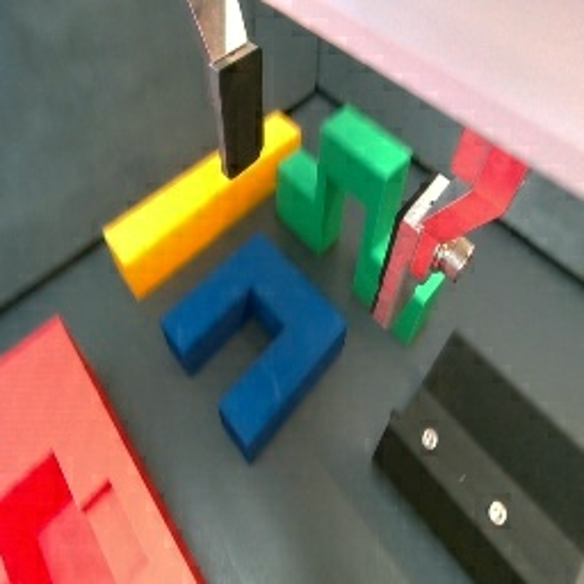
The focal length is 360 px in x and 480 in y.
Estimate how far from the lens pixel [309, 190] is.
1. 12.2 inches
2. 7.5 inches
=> 1
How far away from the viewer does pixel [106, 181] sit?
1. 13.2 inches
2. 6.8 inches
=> 1
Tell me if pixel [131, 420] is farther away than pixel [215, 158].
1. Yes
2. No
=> 2
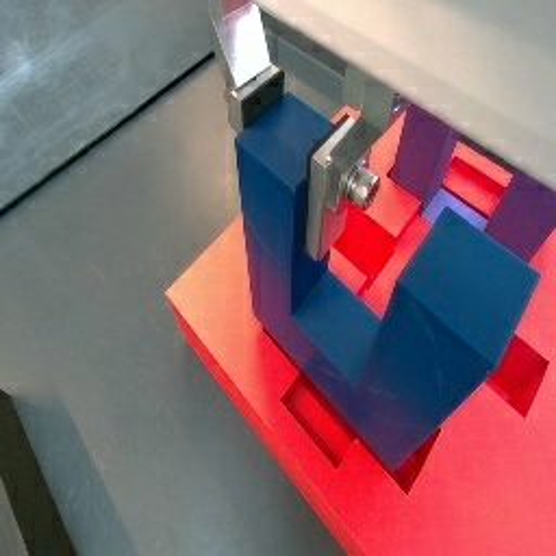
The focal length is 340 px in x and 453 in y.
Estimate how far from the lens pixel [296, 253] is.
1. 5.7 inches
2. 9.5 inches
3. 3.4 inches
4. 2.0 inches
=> 1
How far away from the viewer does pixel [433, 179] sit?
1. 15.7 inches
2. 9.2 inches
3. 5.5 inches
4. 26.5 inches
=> 2
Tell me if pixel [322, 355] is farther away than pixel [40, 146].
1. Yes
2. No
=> 2
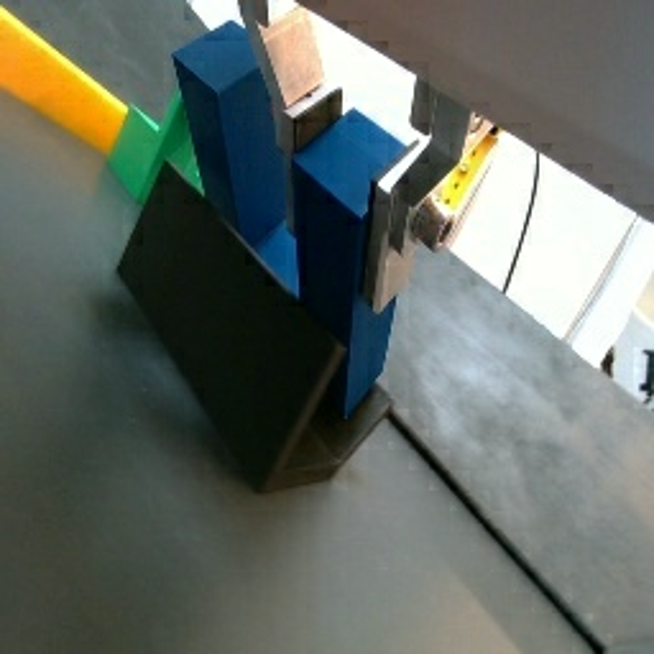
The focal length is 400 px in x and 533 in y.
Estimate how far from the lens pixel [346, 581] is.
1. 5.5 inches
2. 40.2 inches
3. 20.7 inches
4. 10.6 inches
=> 1
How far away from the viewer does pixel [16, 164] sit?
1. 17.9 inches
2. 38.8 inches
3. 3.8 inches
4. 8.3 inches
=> 4
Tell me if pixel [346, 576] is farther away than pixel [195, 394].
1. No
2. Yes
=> 1
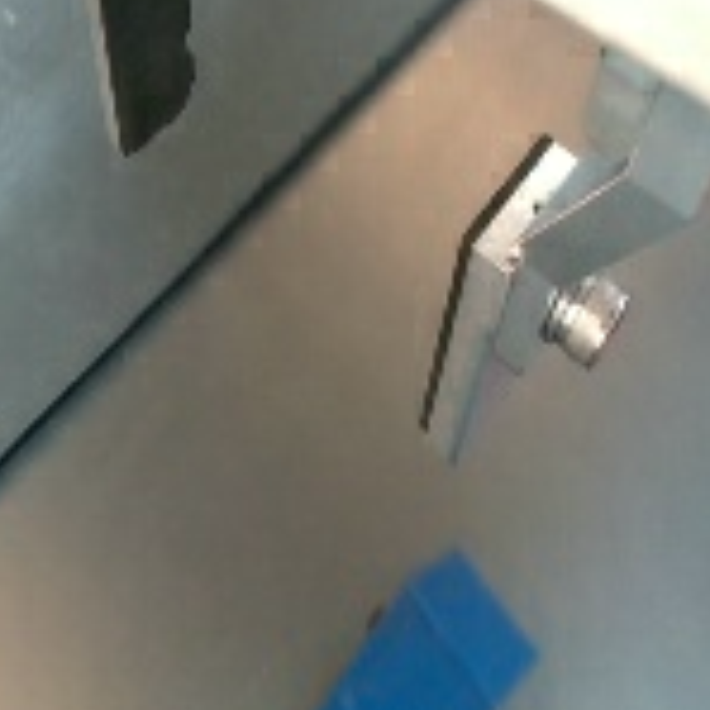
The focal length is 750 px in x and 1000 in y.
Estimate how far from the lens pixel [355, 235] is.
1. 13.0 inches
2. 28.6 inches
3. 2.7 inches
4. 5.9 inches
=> 1
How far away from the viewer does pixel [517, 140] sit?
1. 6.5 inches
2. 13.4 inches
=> 2
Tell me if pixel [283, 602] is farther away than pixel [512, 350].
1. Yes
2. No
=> 1
